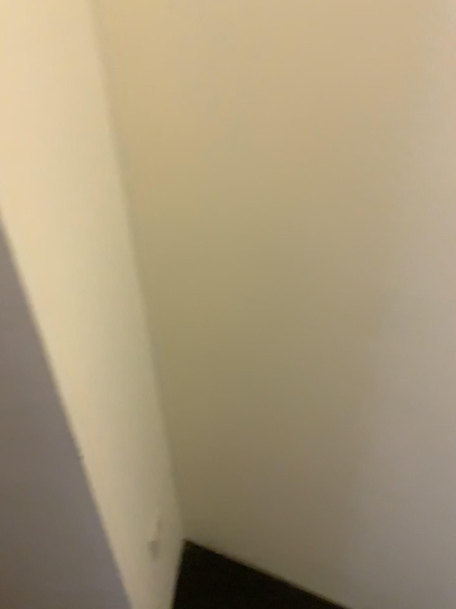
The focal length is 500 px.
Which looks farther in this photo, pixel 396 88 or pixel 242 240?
pixel 242 240

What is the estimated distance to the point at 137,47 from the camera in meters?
0.75

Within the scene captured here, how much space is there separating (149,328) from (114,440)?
269 mm

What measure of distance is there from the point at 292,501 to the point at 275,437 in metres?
0.21

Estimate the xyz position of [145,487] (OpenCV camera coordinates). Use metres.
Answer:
(-0.19, 0.43, 1.14)

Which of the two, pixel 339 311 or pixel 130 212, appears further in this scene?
pixel 130 212

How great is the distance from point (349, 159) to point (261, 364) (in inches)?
17.6

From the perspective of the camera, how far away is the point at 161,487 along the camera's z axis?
4.08 feet

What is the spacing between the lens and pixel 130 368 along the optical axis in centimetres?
97

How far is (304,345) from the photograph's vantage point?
3.00ft

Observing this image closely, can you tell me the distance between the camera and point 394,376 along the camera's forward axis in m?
0.86

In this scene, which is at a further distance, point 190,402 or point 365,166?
point 190,402

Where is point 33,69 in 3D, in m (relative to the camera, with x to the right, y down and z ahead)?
(-0.24, -0.29, 0.63)

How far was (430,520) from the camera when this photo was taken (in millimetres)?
1019

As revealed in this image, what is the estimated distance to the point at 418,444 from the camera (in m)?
0.92

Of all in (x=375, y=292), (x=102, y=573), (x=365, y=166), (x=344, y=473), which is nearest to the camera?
(x=365, y=166)

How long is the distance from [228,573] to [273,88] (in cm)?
133

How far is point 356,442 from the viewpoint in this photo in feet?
3.25

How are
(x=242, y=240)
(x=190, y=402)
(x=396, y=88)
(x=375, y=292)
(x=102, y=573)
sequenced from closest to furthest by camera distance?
(x=396, y=88)
(x=375, y=292)
(x=242, y=240)
(x=102, y=573)
(x=190, y=402)

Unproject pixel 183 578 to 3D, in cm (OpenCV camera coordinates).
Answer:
(-13, 80, 145)

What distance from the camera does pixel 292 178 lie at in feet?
2.46

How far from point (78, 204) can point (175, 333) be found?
0.39m

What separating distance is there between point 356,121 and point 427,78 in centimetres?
10
